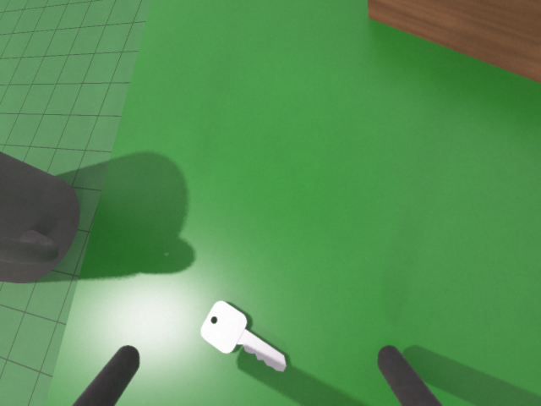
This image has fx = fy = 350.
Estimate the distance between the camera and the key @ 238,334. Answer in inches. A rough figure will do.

7 inches

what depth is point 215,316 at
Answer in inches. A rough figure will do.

7 inches

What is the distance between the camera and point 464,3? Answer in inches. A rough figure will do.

6 inches

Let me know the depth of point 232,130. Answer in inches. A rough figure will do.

8 inches

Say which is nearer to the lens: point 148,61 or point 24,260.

point 24,260

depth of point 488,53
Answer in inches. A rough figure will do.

7 inches

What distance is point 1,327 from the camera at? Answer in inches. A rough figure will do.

8 inches

